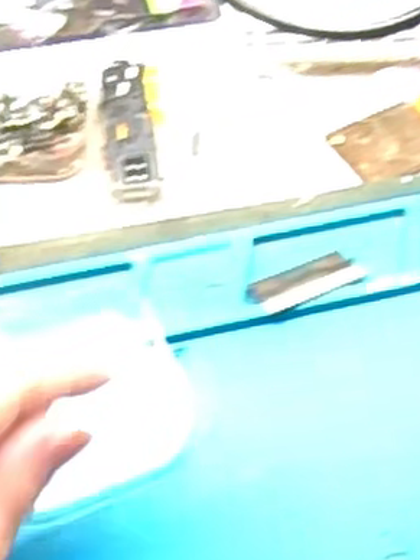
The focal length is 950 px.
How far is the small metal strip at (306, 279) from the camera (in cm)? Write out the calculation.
Edge pixels: (253, 303), (357, 264)
True span: about 3.9 cm
Span in pixels = sqrt((357 - 253)^2 + (303 - 264)^2) = 111 px
Depth = focal length * true span / span in pixels = 950 * 3.9 / 111 = 33.4 cm
